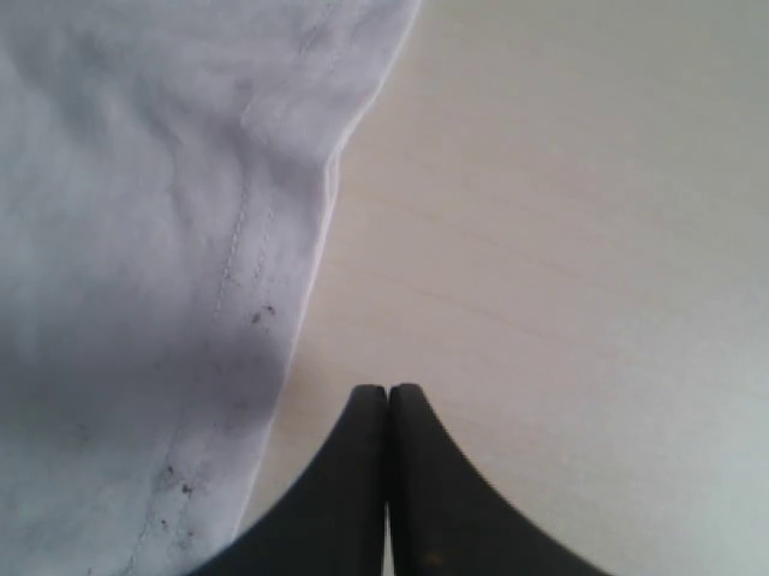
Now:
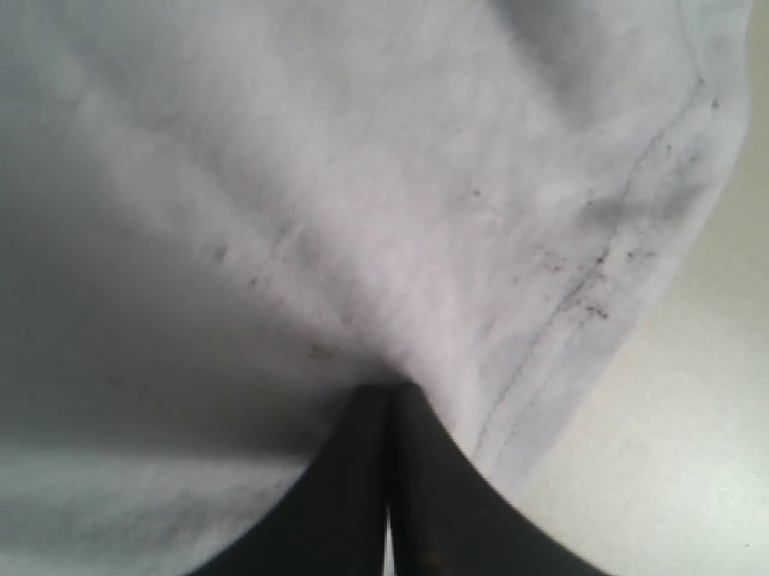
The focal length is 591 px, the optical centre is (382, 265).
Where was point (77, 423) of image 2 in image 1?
out of view
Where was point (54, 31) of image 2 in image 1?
out of view
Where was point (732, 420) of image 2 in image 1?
[674, 525]
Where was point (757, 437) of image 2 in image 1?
[713, 536]
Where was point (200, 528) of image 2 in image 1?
out of view
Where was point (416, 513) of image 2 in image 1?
on the gripper
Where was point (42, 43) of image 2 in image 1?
out of view
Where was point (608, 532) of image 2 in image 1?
out of view
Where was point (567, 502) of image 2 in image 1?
out of view
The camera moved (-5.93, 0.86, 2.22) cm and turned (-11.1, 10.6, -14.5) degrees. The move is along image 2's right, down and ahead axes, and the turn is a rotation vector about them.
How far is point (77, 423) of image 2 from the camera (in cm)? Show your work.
Same point in image 1: out of view, so can't triangulate
Estimated depth: about 9.9 cm
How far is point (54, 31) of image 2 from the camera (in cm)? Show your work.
Same point in image 1: out of view, so can't triangulate
Estimated depth: about 8.9 cm
